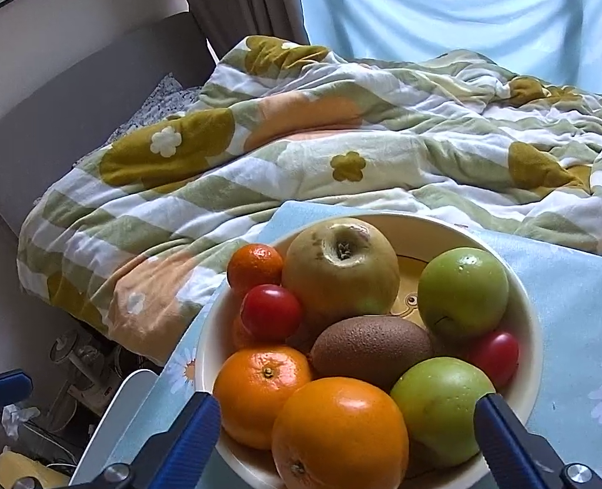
> Say the depth of the spot at pixel 283,133. A rough figure will do.
31 in
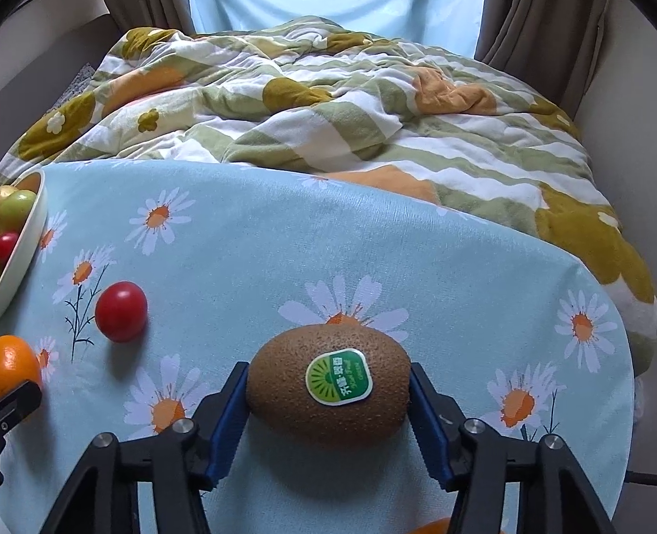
> Say the depth of the spot at pixel 427,263. A rough figure will do.
6 in
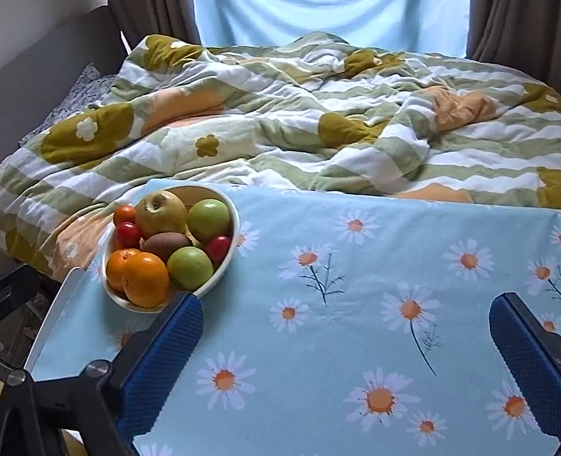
> Say the depth of the spot at pixel 122,218. A rough figure will do.
17 in
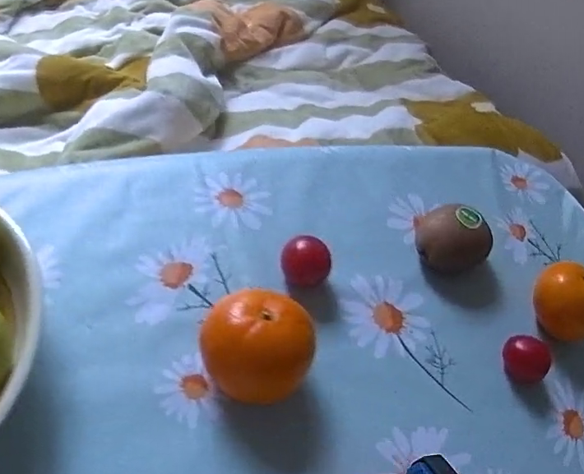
> Say the depth of the spot at pixel 356,401. A rough figure will do.
11 in
